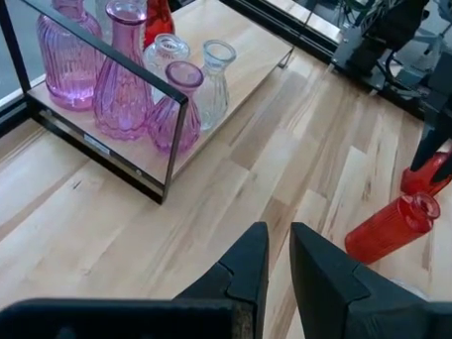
The pink vase @ (185, 77), left of the hand or right of it?
Answer:
left
Range to the pink vase @ (185, 77) (centimetres)? No need to be exact. Just the number.
Answer:
31
From what the wrist cam shows, up or down to be dead-on the pink vase @ (185, 77)?
Answer:
up
